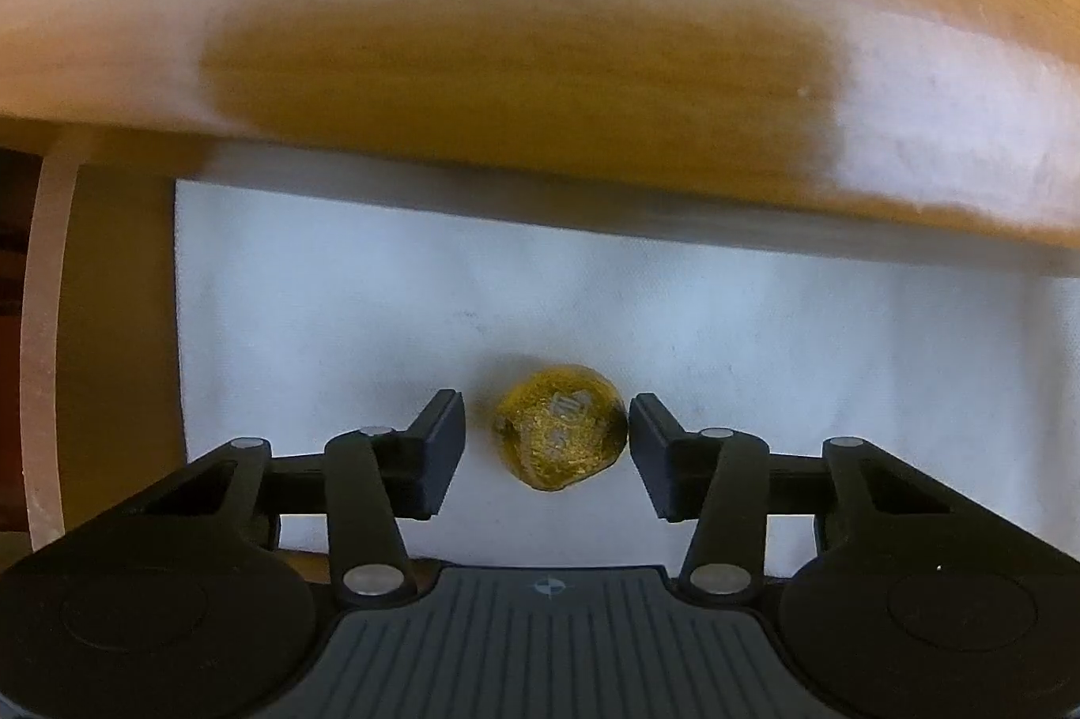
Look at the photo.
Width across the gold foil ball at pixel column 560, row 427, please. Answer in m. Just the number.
0.031
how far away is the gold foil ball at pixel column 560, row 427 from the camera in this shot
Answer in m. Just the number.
0.134
